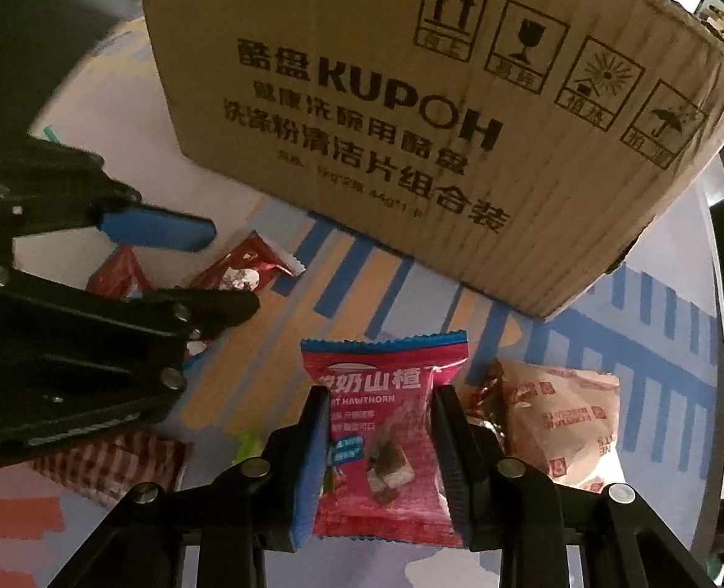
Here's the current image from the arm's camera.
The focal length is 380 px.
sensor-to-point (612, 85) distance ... 0.069 m
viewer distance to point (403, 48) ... 0.093 m
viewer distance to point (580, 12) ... 0.059 m
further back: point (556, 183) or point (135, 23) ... point (135, 23)
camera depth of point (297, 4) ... 0.093 m
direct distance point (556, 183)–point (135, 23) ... 0.536 m
